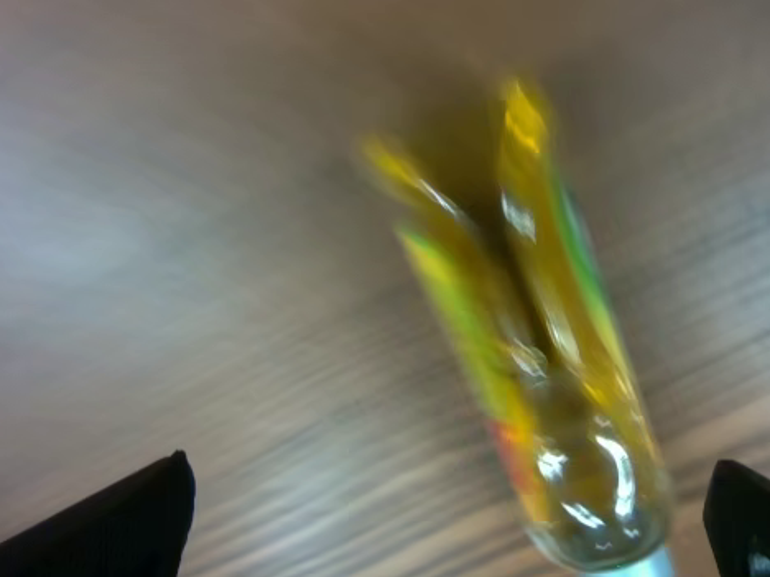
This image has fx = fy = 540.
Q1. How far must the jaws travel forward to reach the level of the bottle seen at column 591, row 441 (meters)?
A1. 0.040 m.

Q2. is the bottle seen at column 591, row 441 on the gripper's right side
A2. Yes.

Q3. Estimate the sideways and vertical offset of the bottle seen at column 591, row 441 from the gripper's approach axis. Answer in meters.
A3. Right 0.038 m and down 0.024 m.

